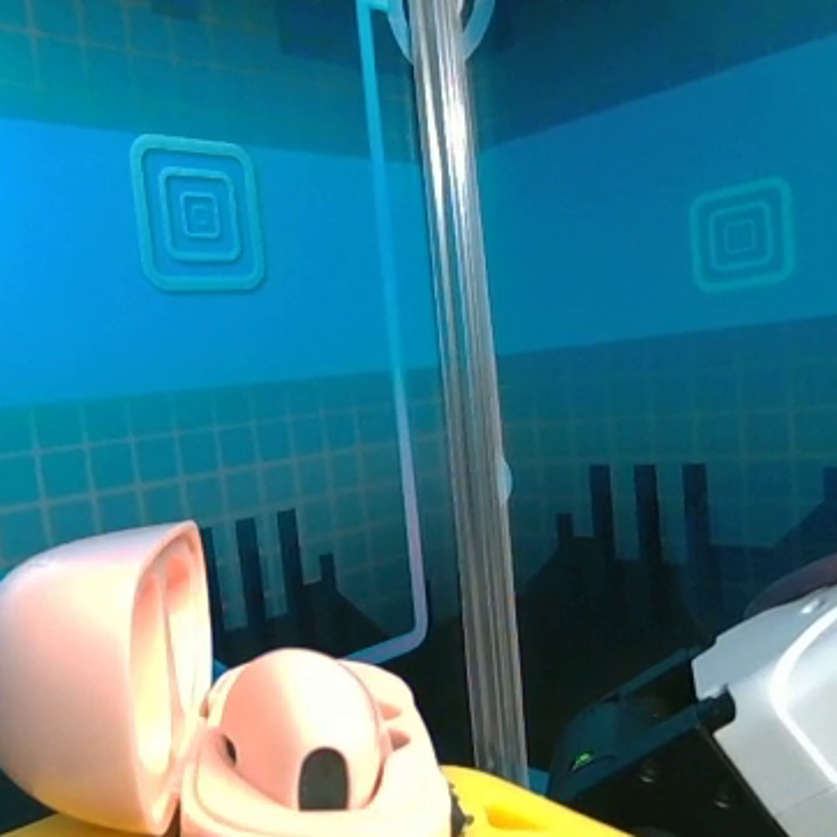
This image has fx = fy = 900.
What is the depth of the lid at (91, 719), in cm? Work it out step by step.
Physical span ≈ 2.2 cm
Edges: (91, 539), (91, 821)
Span in pixels = 821 − 539 = 282 px
Distance = focal length × physical span / span in pixels = 900 × 2.2 / 282 = 7.0 cm
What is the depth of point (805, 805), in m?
0.206
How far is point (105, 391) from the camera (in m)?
0.644
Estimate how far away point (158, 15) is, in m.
0.670
